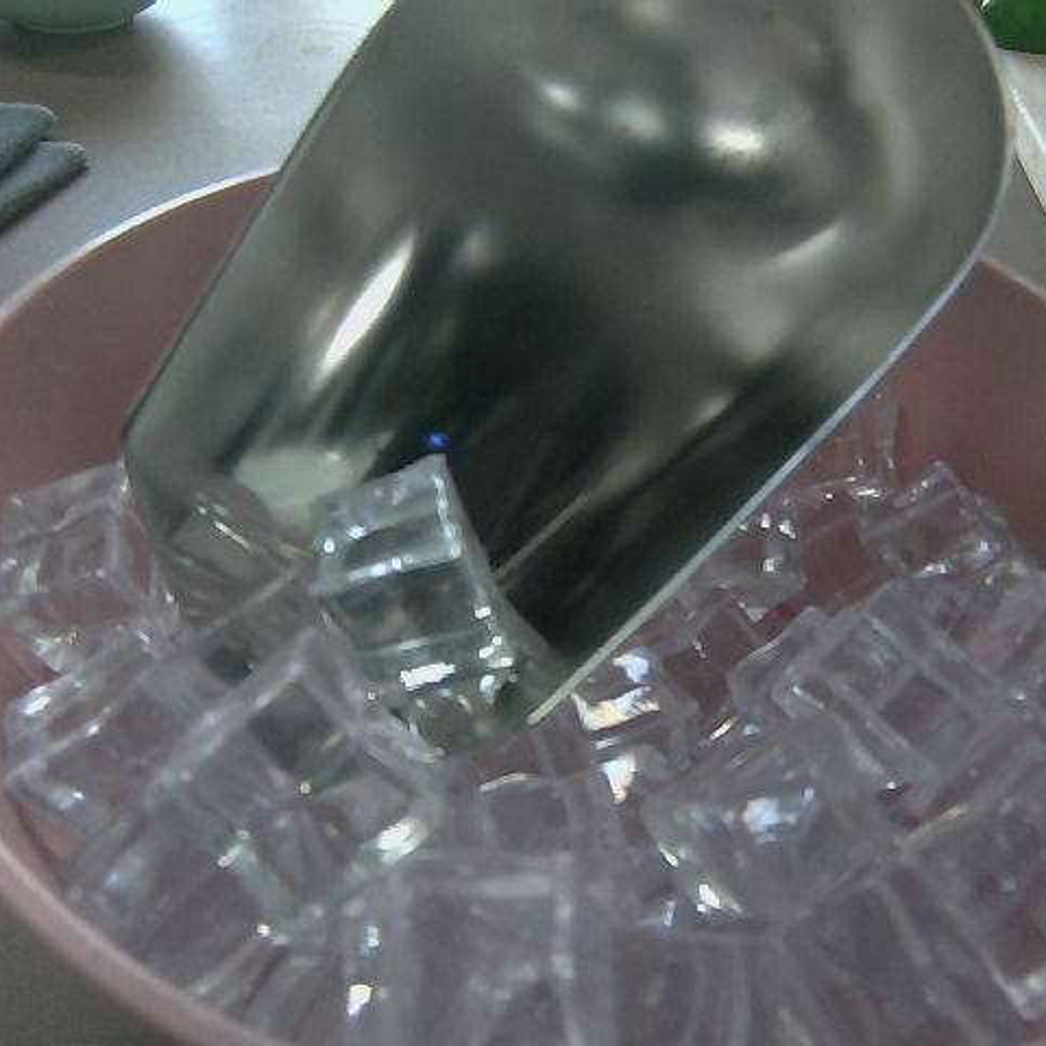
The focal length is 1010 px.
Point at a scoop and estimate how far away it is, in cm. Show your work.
Pixel: (598, 251)
Edges: (312, 122), (801, 453)
Span in the image = √((801 − 312)² + (453 − 122)²) = 590 px
Real span ≈ 9.0 cm
Distance = focal length × real span / span in the image = 1010 × 9.0 / 590 = 15.4 cm
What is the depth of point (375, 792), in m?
0.13
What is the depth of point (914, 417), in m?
0.22
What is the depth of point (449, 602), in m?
0.13
